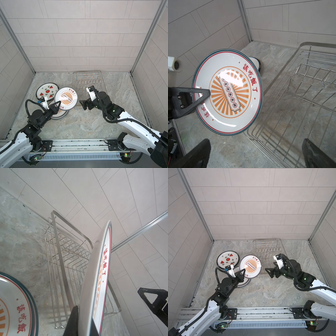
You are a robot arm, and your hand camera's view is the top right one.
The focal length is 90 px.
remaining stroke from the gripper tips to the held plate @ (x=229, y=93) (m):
0.13
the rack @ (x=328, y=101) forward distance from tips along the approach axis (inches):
8
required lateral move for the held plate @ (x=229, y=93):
left
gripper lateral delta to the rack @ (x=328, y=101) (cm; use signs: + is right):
27
